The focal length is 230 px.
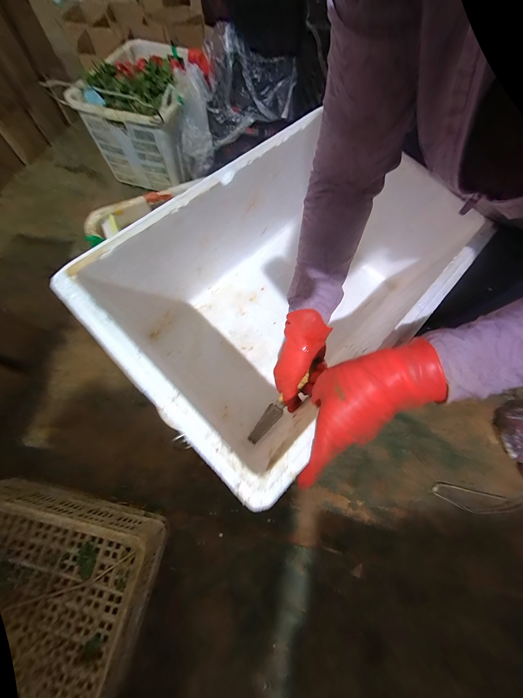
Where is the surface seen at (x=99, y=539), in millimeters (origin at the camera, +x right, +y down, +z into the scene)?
(-398, 470, 576)

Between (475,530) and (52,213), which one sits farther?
(52,213)

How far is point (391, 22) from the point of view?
148 millimetres

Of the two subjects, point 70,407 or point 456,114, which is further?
point 70,407

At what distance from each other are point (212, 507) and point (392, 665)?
0.628 m

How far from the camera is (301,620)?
65.8cm

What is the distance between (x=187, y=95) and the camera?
1.009m

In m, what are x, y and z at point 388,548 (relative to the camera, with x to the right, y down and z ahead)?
(0.390, 0.612, 0.715)

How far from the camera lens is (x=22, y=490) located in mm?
695

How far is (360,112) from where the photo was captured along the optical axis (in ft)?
0.644

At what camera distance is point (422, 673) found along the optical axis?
24.03 inches

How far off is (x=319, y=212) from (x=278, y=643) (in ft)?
3.402

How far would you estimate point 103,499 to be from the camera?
74.6cm

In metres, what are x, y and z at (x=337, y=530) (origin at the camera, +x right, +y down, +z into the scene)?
(0.242, 0.578, 0.746)

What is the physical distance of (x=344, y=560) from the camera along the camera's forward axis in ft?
2.330

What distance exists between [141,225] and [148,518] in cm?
80.9

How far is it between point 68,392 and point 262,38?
1.888m

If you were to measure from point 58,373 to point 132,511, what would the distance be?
0.558 metres

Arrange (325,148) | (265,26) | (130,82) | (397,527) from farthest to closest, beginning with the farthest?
(265,26) > (130,82) > (397,527) > (325,148)

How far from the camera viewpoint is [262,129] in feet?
3.280

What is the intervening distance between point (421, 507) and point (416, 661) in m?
0.361

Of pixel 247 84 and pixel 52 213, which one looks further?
pixel 247 84

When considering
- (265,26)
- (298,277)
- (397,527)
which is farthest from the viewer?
(265,26)
